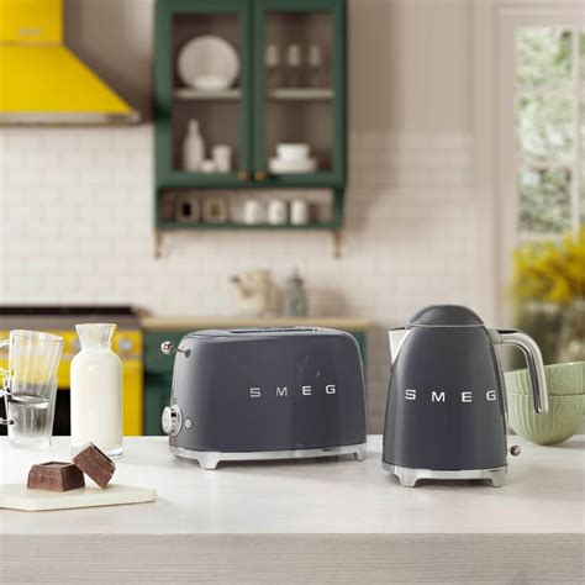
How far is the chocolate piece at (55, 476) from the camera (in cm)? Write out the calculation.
Opposite edges: (27, 476), (84, 480)
True size ≈ 7.5 cm
Apparent size = √((84 - 27)² + (480 - 476)²) = 57 px
Focal length ≈ 1060 px
Distance from the camera = focal length × true size / apparent size = 1060 × 7.5 / 57 = 139.5 cm
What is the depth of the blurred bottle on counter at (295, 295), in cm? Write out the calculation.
Opposite edges: (295, 269), (295, 317)
True size ≈ 24.8 cm
Apparent size = 317 - 269 = 48 px
Distance from the camera = focal length × true size / apparent size = 1060 × 24.8 / 48 = 547.7 cm
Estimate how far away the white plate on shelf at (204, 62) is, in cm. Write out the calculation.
Opposite edges: (176, 62), (239, 62)
True size ≈ 31.9 cm
Apparent size = 239 - 176 = 63 px
Distance from the camera = focal length × true size / apparent size = 1060 × 31.9 / 63 = 536.7 cm
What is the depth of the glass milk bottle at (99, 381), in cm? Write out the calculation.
Opposite edges: (106, 323), (106, 455)
True size ≈ 20.8 cm
Apparent size = 455 - 323 = 132 px
Distance from the camera = focal length × true size / apparent size = 1060 × 20.8 / 132 = 167.0 cm
